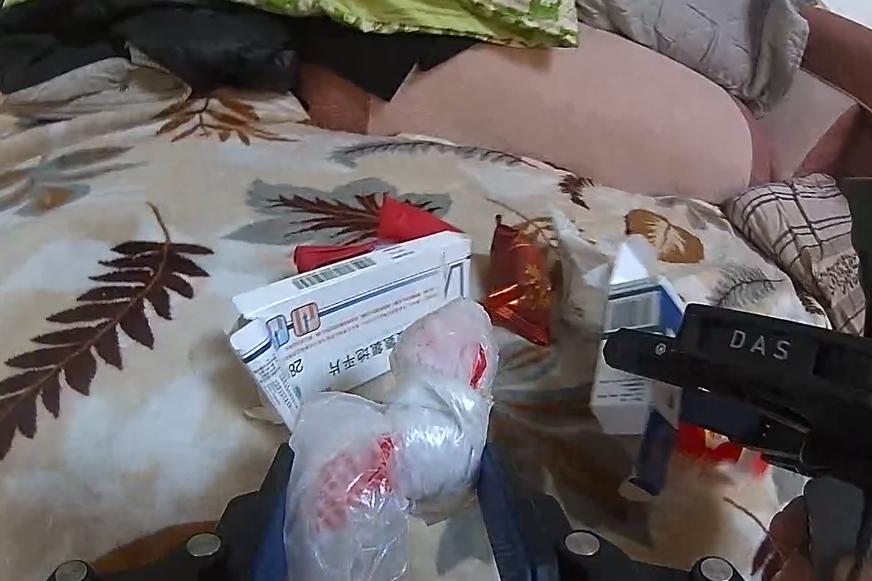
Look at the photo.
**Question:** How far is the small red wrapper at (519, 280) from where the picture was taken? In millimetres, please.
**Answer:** About 240 millimetres.

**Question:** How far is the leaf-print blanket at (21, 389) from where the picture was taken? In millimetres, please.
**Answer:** About 151 millimetres.

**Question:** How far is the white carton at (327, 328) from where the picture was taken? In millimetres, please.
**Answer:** About 184 millimetres.

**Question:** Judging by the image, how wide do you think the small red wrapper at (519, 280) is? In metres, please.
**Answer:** Probably around 0.035 metres.

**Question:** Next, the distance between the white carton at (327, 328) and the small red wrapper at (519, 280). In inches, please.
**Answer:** Straight line: 4.4 inches.

